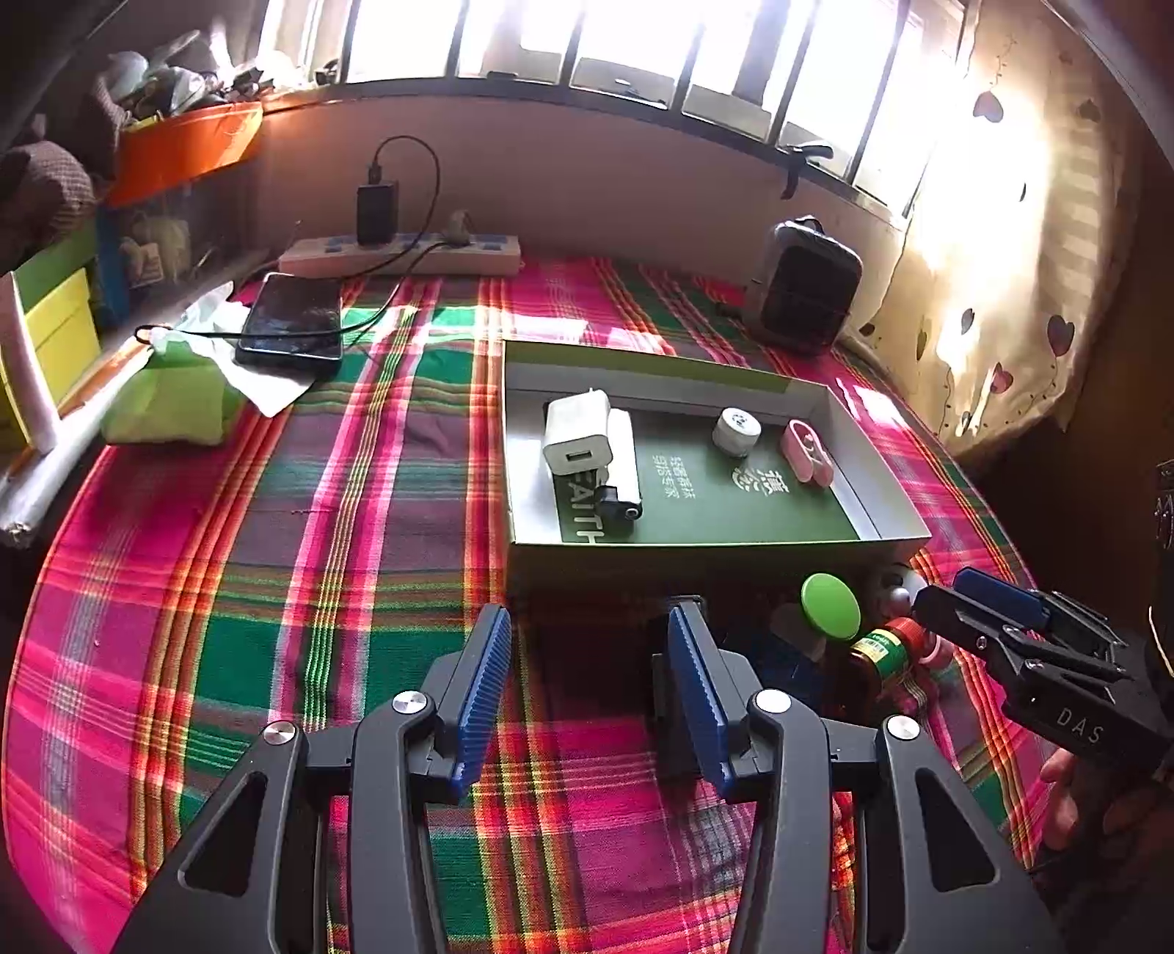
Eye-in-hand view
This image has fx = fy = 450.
Moving the phone over to the white charger block at pixel (577, 445) requires a horizontal shift in the frame to the right.
In this photo, the way the power strip must go, left or right, to reach the white charger block at pixel (577, 445) is right.
Relative to the power strip, the white charger block at pixel (577, 445) in camera depth is closer.
Vertical direction in the photo, the white charger block at pixel (577, 445) to the power strip: up.
